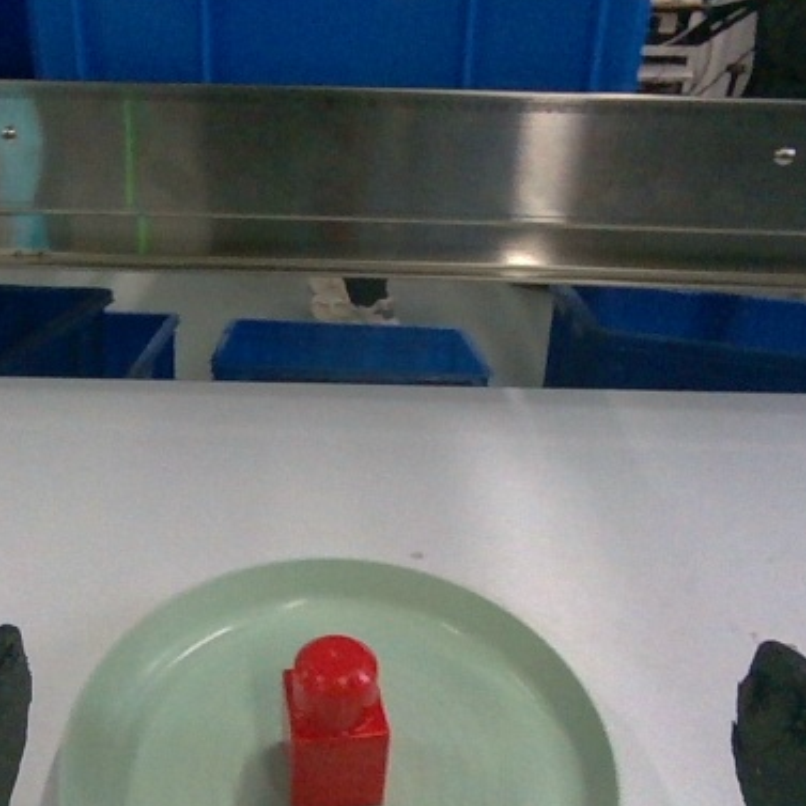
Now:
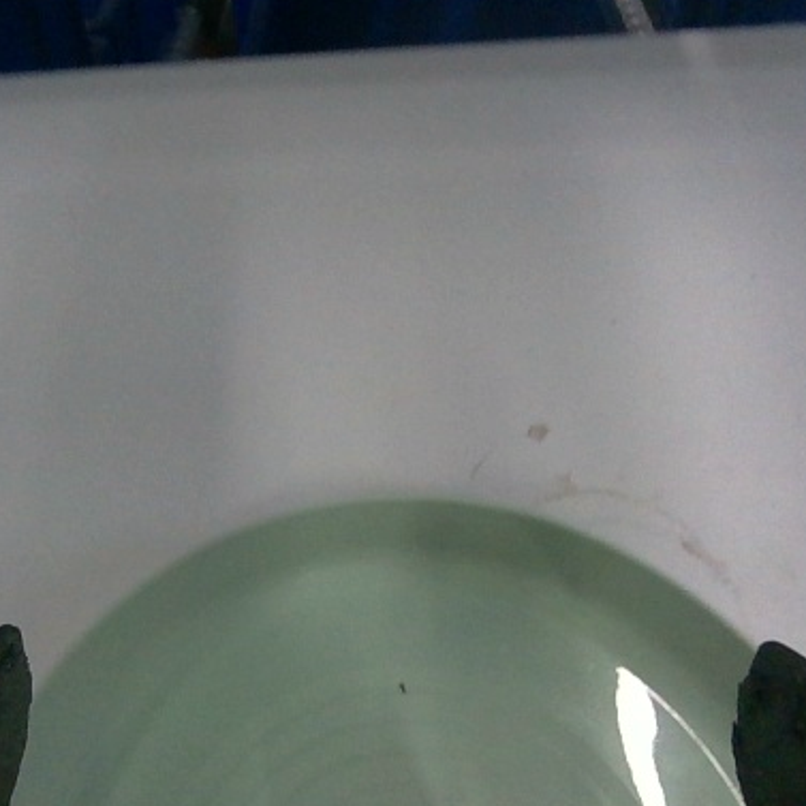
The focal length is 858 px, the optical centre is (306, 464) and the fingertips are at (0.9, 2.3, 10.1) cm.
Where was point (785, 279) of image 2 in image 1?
[559, 496]
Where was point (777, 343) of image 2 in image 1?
[553, 523]
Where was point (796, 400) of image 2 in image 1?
[563, 548]
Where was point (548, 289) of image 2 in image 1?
[424, 493]
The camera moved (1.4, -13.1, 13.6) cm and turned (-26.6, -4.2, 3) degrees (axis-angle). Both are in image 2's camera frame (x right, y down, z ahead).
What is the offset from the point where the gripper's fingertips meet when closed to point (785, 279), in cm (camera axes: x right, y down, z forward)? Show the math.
In image 1: (559, 496)
Lens distortion: small
With the camera's turn undone = (559, 496) rotated by (26.6, 4.2, -3) degrees = (650, 51)
Disparity in y = 51 - 279 = -228 px
Pixels from centre = 51 - 464 = -413 px
Depth = (focal length · move down - pixels from centre · move ahead) / disparity = (858 · (-13.1) - (-413) · 13.6) / (-228) = (-11239.8 - (-5616.8)) / (-228) = -5623 / (-228) = 24.7 cm
Right of the camera ≈ 13.9 cm
Down from the camera ≈ -5.4 cm
Offset = (right, down, depth) - fingertips = (13.9, -5.4, 24.7) - (0.9, 2.3, 10.1) = (13.0, -7.7, 14.6) cm
Between the fingers? no
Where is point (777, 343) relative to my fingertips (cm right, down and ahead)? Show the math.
In image 1: (553, 523)
Lens distortion: small
With the camera's turn undone = (553, 523) rotated by (26.6, 4.2, -3) degrees = (640, 85)
Disparity in y = 85 - 343 = -258 px
Pixels from centre = 85 - 464 = -379 px
Depth = (focal length · move down - pixels from centre · move ahead) / disparity = (858 · (-13.1) - (-379) · 13.6) / (-258) = (-11239.8 - (-5154.4)) / (-258) = -6085.4 / (-258) = 23.6 cm
Right of the camera ≈ 13.1 cm
Down from the camera ≈ -3.4 cm
Offset = (right, down, depth) - fingertips = (13.1, -3.4, 23.6) - (0.9, 2.3, 10.1) = (12.2, -5.7, 13.5) cm
Between the fingers? no
